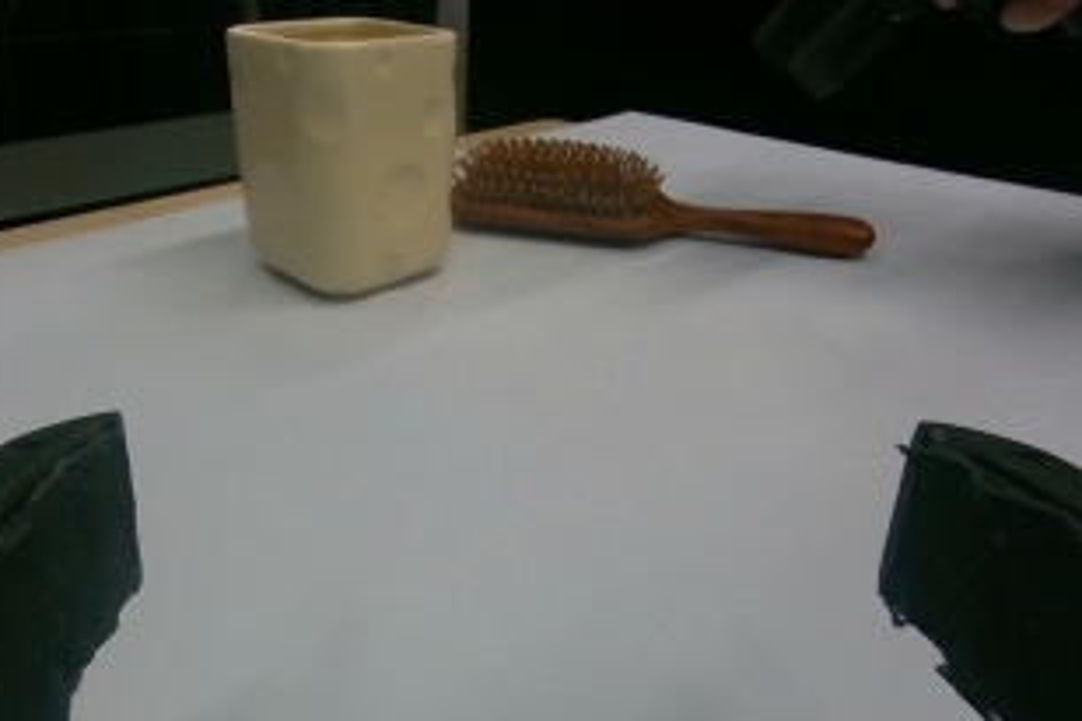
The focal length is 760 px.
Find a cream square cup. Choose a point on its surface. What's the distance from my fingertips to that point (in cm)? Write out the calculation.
Where the fingertips would meet: at (506, 460), depth ≈ 11.2 cm
Cream square cup: at (341, 78), depth ≈ 30.0 cm
Ahead = object depth - fingertip depth = 30.0 - 11.2 = 18.8 cm
Right of the fingertips ≈ -4.7 cm
Down from the fingertips ≈ -14.1 cm
Total distance = √(ahead² + right² + down²) = √(18.8² + (-4.7)² + (-14.1)²) = 24.0 cm
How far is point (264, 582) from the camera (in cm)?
20.1
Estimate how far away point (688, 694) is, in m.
0.174
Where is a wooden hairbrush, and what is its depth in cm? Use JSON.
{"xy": [558, 187], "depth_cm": 41.6}
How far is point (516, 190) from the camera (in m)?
0.417
